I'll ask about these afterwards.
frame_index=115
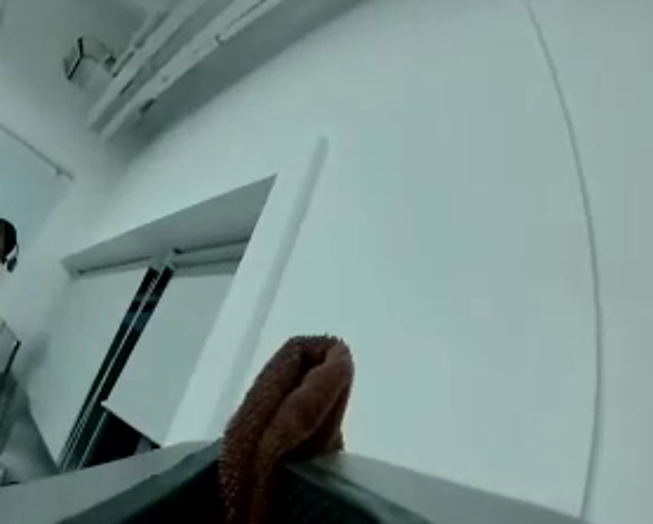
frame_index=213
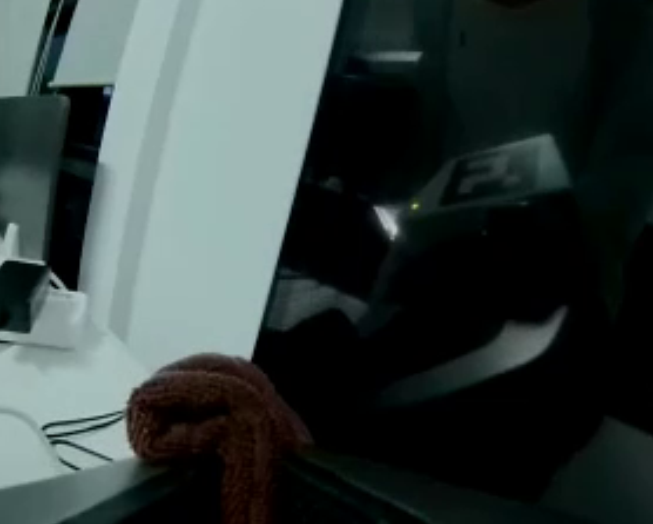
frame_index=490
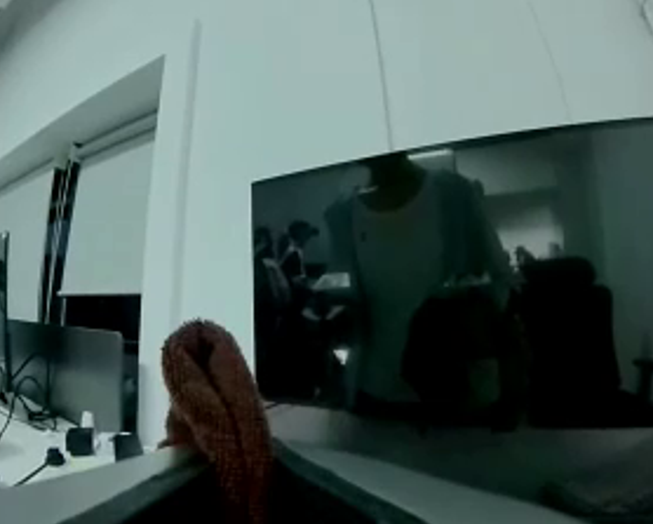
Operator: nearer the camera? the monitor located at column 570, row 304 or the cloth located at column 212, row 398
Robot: the cloth
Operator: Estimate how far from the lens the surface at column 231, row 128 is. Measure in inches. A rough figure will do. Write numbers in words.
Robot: thirty inches
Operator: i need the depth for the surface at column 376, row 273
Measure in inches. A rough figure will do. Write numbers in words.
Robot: fourteen inches
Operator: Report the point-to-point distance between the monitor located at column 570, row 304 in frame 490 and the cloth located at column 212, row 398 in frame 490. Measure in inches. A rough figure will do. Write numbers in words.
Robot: twelve inches
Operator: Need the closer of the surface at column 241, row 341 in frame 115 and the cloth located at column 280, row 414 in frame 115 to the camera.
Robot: the cloth located at column 280, row 414 in frame 115
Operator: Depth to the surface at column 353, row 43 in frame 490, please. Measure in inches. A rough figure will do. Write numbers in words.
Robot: twenty-seven inches
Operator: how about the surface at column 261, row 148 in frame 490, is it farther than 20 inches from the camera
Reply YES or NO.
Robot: YES
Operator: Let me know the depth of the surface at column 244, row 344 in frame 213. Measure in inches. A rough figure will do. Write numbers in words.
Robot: fifteen inches
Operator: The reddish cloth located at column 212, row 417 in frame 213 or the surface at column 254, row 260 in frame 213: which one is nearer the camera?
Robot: the reddish cloth located at column 212, row 417 in frame 213
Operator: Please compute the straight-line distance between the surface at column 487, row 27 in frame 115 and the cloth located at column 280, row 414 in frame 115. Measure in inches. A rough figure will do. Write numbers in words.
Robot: thirty-six inches
